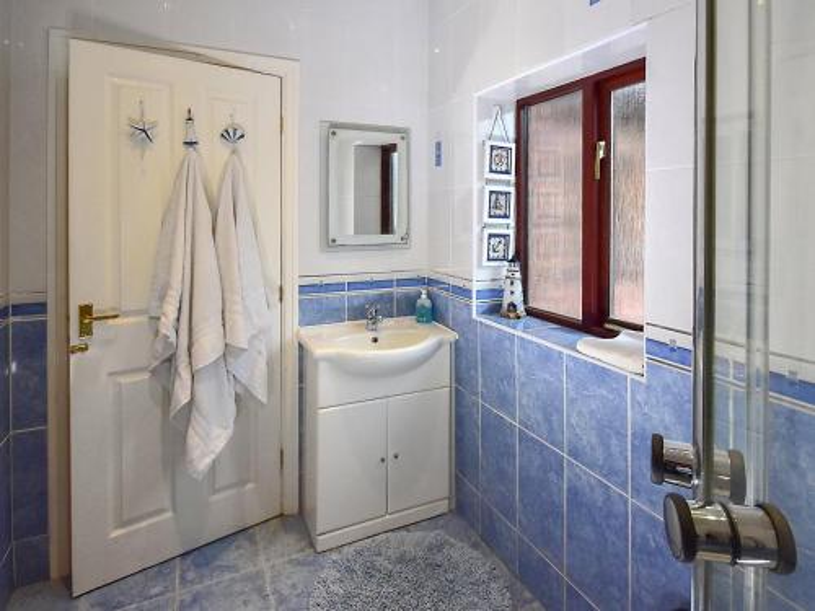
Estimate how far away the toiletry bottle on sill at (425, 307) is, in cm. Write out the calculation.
Edges: (424, 288), (424, 323)
Real size ~ 17.0 cm
Apparent size = 323 - 288 = 35 px
Focal length ~ 500 px
Depth = focal length * real size / apparent size = 500 * 17.0 / 35 = 242.9 cm
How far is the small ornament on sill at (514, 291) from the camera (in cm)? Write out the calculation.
Edges: (514, 256), (520, 318)
Real size ~ 25.8 cm
Apparent size = sqrt((520 - 514)**2 + (318 - 256)**2) = 62 px
Depth = focal length * real size / apparent size = 500 * 25.8 / 62 = 208.1 cm
